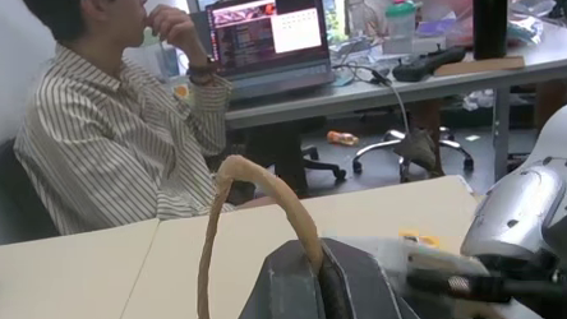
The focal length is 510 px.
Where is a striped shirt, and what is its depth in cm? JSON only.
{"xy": [111, 151], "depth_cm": 88.7}
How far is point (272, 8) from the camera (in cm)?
127.8
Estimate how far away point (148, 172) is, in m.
0.95
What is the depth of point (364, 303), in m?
0.07
